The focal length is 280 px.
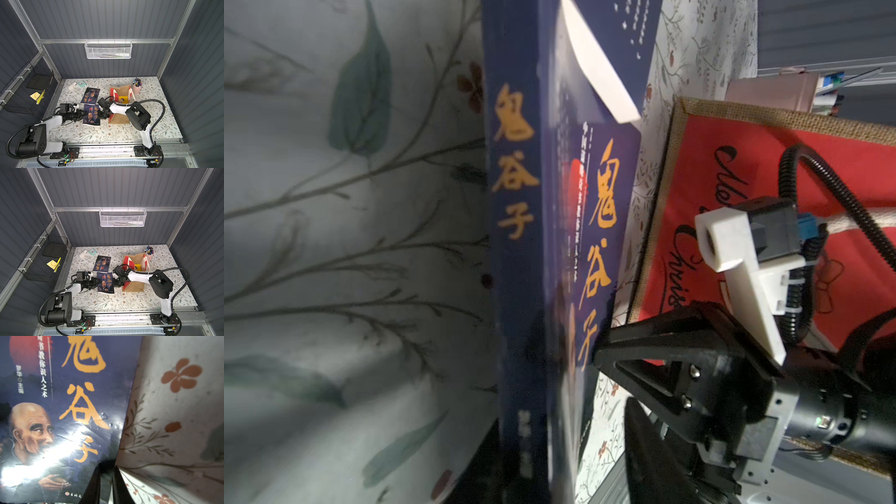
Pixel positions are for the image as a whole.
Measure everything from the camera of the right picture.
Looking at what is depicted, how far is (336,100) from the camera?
0.07 metres

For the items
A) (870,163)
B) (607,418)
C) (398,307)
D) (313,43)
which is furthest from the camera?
(607,418)

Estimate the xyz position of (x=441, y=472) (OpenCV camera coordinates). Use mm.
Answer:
(-50, 88, 122)

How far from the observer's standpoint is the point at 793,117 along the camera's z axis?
0.23 meters

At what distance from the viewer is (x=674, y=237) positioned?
0.26 m

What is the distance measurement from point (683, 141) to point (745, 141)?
0.05 metres

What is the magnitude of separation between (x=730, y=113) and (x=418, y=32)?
260mm

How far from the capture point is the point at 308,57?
0.215 feet

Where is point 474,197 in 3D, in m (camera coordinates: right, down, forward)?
(-0.032, -0.019, 0.108)

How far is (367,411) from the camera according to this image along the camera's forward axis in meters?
0.09

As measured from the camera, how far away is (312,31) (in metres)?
0.07

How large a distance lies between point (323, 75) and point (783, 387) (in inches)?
8.00

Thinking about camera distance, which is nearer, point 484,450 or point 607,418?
point 484,450

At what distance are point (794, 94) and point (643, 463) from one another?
523 mm

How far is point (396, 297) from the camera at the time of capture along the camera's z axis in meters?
0.09

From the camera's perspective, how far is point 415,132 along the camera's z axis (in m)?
0.09

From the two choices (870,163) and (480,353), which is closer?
(480,353)
